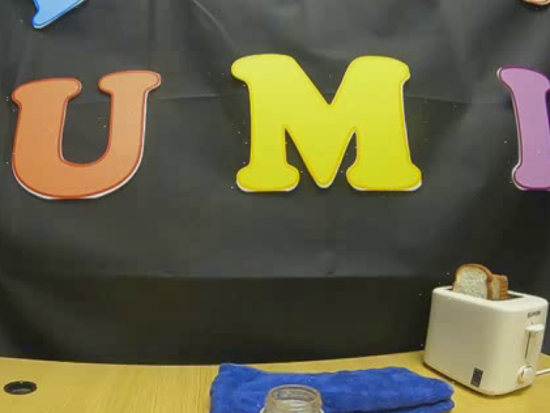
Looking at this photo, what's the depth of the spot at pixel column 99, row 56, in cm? 73.7 centimeters.
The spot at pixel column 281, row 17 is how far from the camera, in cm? 77.5 centimeters.
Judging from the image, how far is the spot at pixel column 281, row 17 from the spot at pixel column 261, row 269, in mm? 563 millimeters.
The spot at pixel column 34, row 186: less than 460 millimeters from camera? No.
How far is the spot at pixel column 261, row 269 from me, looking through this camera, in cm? 68.4 centimeters.
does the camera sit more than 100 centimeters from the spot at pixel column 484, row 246 No.
